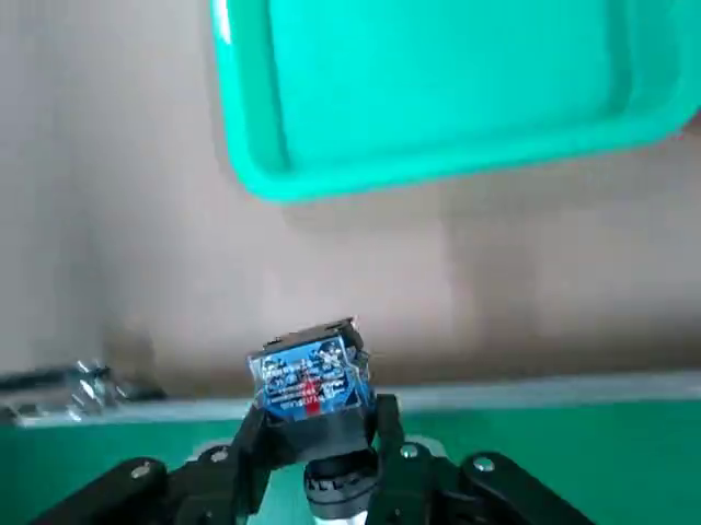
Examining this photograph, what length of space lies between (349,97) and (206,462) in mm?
239

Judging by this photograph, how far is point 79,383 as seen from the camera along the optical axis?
11.35 inches

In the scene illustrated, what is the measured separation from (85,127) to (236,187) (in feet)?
0.459

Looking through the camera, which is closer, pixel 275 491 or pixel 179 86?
pixel 275 491

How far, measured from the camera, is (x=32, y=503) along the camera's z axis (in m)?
0.265

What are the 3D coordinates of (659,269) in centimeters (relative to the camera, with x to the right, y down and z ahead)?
(17.6, 0.3, 24.0)

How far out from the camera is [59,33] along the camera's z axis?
33.3 centimetres

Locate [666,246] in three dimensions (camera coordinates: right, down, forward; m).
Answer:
(0.179, -0.010, 0.239)

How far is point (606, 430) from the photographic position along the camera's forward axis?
18.7 cm

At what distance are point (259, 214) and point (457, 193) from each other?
135 mm

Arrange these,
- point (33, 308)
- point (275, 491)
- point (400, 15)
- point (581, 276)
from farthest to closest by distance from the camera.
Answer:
point (33, 308) > point (400, 15) > point (581, 276) > point (275, 491)

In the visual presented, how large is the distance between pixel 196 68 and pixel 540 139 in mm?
240

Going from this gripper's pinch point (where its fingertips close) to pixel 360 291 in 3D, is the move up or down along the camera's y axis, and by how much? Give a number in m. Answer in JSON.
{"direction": "up", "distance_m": 0.037}

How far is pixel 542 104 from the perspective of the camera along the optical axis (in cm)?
25.1

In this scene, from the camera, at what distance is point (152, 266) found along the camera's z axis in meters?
0.317

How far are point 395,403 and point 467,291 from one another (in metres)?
0.138

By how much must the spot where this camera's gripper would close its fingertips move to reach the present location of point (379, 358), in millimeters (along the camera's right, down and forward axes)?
(27, 7, 123)

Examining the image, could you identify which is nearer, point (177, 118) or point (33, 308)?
point (177, 118)

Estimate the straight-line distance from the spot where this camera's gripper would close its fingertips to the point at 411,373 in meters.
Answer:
0.129

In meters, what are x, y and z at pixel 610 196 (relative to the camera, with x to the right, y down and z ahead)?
(0.151, -0.040, 0.245)

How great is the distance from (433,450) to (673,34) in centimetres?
23.8

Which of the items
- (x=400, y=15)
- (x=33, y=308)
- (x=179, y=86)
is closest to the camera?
(x=400, y=15)

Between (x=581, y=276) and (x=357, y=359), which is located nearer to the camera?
(x=357, y=359)

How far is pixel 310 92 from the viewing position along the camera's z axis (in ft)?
0.937

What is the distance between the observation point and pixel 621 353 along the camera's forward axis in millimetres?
246

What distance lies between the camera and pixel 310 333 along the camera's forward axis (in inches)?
5.66

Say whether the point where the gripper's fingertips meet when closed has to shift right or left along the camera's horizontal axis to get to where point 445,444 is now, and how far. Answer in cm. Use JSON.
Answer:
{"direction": "right", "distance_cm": 5.3}
